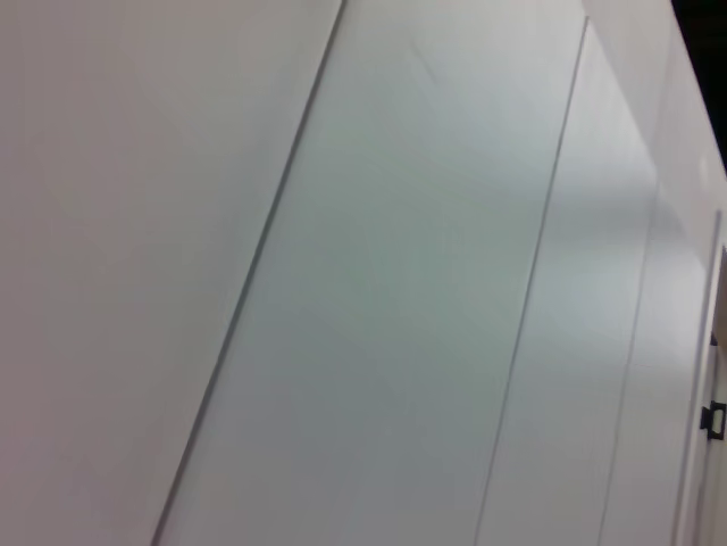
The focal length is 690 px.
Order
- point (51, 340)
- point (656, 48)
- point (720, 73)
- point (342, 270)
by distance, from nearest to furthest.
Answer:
point (51, 340)
point (342, 270)
point (656, 48)
point (720, 73)

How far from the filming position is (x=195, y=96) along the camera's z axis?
15.47 inches

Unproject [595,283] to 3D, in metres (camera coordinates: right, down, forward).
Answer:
(0.317, 0.010, 0.920)

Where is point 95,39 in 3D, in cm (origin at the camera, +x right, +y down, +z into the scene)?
(-12.9, -11.7, 34.6)

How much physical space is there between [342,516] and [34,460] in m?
0.241

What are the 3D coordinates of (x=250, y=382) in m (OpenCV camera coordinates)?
(-0.065, 0.066, 0.427)

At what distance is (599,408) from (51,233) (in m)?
0.797

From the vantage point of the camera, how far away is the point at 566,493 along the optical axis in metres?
0.850

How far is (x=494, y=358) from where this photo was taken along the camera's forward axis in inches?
27.11

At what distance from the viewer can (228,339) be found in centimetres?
41.3

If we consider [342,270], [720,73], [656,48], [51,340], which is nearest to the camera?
[51,340]

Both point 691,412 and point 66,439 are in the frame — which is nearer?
point 66,439

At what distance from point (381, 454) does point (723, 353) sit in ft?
7.017

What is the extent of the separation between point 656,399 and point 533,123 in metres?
0.633

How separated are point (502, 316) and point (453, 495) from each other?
183 millimetres

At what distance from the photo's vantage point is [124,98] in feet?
1.176

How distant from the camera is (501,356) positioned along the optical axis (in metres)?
0.702

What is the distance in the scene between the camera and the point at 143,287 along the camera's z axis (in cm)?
36.8

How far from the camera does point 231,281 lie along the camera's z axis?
0.414 metres

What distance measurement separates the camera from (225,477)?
0.414 m

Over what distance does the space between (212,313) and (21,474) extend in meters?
0.129

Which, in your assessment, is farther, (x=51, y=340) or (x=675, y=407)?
(x=675, y=407)
